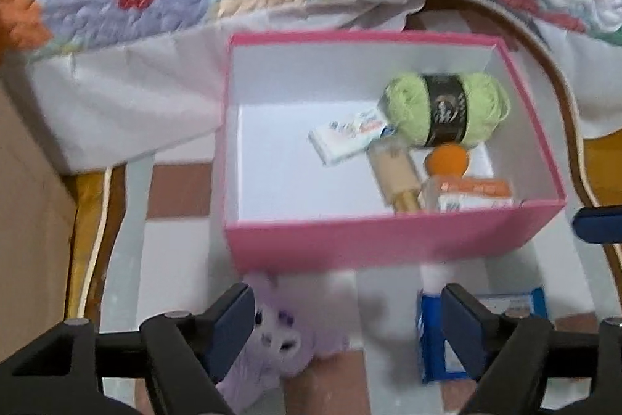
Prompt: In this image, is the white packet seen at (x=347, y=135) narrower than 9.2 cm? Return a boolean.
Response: True

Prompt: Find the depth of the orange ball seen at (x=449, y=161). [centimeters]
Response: 46.0

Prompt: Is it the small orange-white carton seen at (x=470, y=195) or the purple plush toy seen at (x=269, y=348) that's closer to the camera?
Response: purple plush toy

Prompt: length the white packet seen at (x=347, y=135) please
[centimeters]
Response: 8.2

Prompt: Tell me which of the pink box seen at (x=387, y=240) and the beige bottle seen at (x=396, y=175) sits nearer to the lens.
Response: pink box

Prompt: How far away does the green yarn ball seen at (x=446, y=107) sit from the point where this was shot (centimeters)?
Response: 44.6

